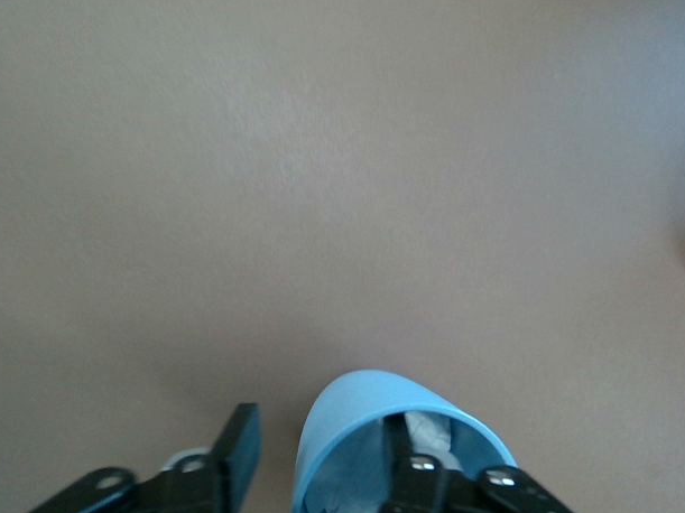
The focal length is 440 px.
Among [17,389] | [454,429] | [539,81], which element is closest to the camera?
[454,429]

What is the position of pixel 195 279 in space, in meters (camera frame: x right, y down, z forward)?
(-0.078, 0.012, 0.230)

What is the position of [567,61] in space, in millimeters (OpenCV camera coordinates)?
(132, -115, 253)

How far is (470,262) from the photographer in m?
0.25

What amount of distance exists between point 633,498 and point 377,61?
29.8cm

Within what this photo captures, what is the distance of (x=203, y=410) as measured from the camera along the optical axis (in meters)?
0.23

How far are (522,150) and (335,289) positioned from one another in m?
0.14

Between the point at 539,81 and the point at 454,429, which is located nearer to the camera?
the point at 454,429

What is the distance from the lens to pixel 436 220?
245 millimetres

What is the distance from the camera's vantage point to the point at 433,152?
245 millimetres

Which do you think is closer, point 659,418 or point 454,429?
point 454,429

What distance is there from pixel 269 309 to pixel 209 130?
0.10 meters

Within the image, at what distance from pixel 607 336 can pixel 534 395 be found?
57mm

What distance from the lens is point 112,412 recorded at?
22.5cm

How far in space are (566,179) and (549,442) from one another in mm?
155

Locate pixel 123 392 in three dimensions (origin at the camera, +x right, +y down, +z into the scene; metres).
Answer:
(-0.114, 0.071, 0.226)

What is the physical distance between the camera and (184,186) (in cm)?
23.0

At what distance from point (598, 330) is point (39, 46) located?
0.34 m

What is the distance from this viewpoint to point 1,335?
22.0 cm

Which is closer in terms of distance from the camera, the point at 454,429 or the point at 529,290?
the point at 454,429

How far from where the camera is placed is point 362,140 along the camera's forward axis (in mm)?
241

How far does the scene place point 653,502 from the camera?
25.6 cm

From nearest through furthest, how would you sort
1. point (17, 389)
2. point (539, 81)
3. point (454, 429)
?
point (454, 429) < point (17, 389) < point (539, 81)
